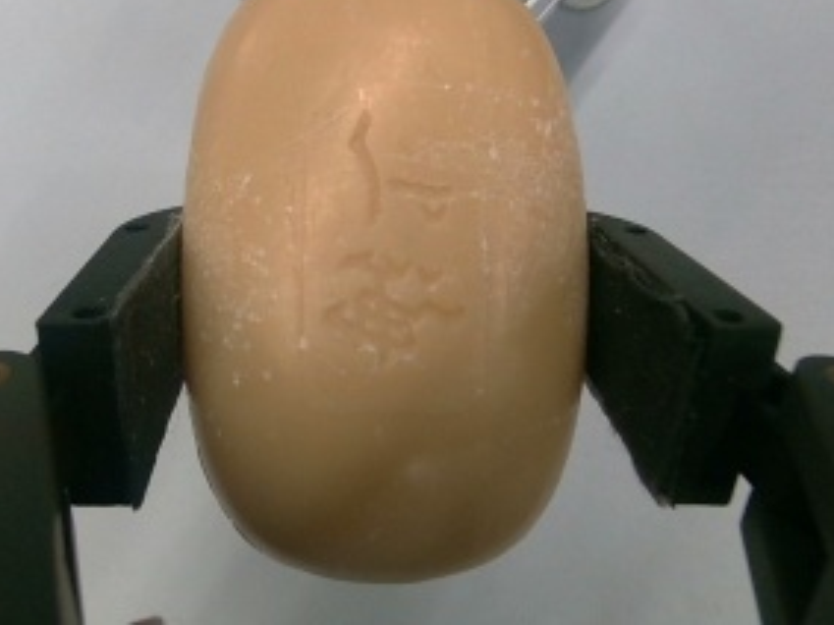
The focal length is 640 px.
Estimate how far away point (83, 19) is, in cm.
22.5
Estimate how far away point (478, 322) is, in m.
0.082
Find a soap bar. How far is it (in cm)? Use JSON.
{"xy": [384, 207], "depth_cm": 8.2}
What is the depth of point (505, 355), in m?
0.083
